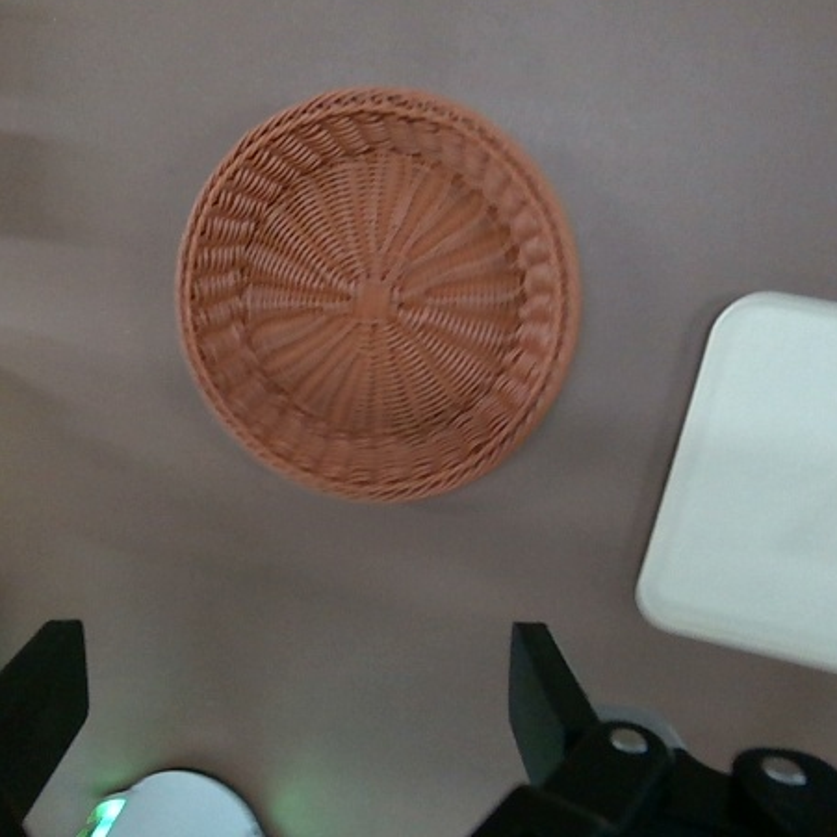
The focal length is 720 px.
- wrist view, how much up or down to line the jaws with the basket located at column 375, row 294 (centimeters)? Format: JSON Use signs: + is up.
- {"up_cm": 6.8}
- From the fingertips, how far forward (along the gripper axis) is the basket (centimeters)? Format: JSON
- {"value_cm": 40.7}
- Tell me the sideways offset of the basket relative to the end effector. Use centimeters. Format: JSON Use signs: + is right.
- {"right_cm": 2.8}
